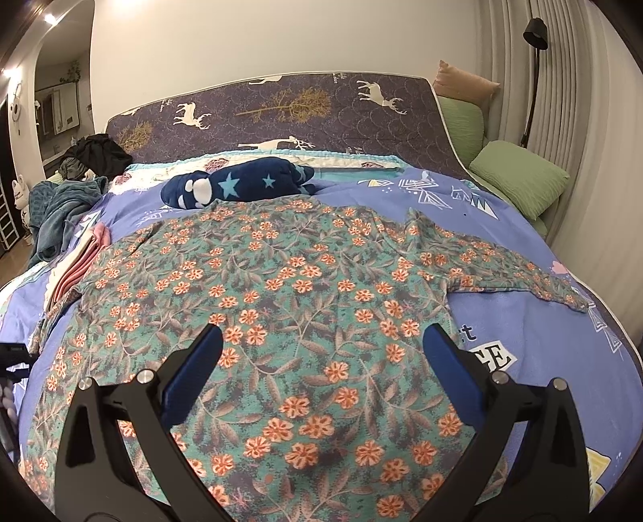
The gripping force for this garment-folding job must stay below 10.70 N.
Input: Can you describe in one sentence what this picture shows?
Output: A green floral garment is spread out on a bed with blue bedding, with other clothes and cushions around it and black gripper jaws in the foreground.
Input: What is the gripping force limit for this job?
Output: Below 10.70 N
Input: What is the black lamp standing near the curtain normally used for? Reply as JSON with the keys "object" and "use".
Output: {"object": "lamp", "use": "lighting the room"}
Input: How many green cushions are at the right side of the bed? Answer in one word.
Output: Two
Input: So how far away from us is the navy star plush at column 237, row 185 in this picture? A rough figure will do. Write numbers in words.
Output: nineteen inches
